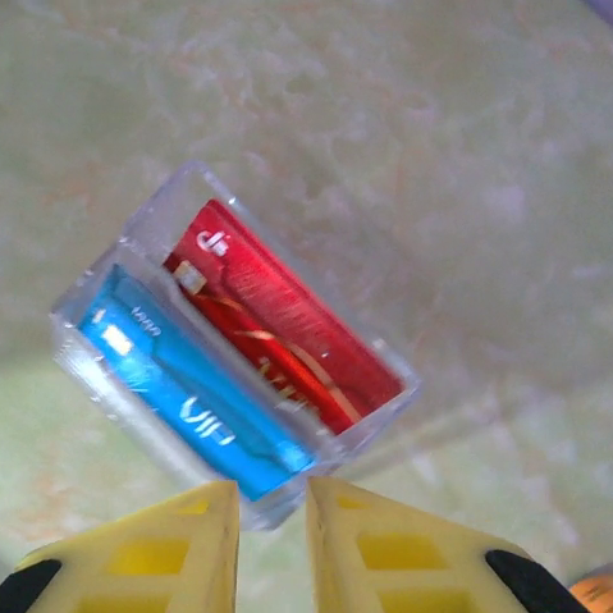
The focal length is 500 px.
Judging by the picture, is the thin blue-teal card at [190, 397] right of the gripper or left of it?
Answer: Left.
If the red card at [279, 339] marks the destination, how far should the thin blue-teal card at [190, 397] travel left/right, up/down and forward/back as the camera sees it?
Answer: Right by 3.1 centimeters, up by 2.1 centimeters, back by 1.4 centimeters.
